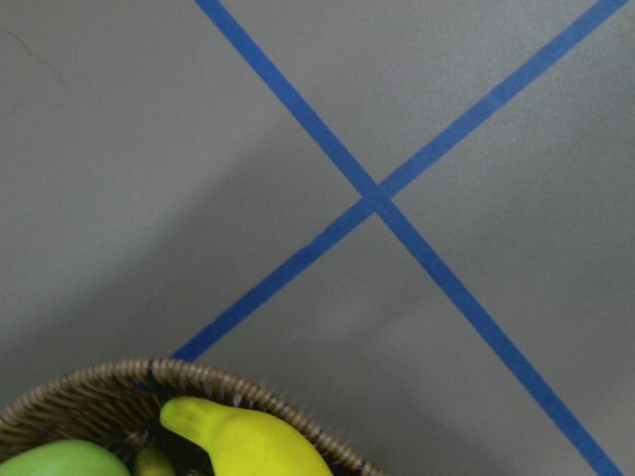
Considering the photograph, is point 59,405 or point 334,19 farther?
point 334,19

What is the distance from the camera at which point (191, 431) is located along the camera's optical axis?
188mm

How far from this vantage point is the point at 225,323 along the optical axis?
240mm

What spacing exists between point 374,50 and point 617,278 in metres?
0.169

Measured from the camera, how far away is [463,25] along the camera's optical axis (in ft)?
0.762

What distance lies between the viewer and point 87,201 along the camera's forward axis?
9.52 inches

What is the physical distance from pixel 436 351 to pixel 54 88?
0.798 ft

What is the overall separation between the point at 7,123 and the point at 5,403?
0.151 m

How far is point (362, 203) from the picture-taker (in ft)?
0.775

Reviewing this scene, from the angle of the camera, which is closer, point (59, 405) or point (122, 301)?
point (59, 405)

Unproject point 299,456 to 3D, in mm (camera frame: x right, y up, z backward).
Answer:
(-7, -77, -161)

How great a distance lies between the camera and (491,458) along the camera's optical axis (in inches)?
9.29

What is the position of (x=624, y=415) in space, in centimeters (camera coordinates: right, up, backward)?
(15.7, -9.1, -23.2)

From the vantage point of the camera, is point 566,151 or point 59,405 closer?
point 59,405

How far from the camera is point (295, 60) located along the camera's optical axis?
0.236 meters

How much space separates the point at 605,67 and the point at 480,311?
5.44 inches

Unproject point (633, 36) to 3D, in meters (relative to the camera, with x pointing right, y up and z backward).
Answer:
(0.159, 0.101, -0.229)

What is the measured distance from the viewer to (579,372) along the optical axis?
0.764ft

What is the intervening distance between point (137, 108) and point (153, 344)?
0.125 m

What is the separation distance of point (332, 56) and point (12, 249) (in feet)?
0.651

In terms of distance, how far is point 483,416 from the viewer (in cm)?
23.6
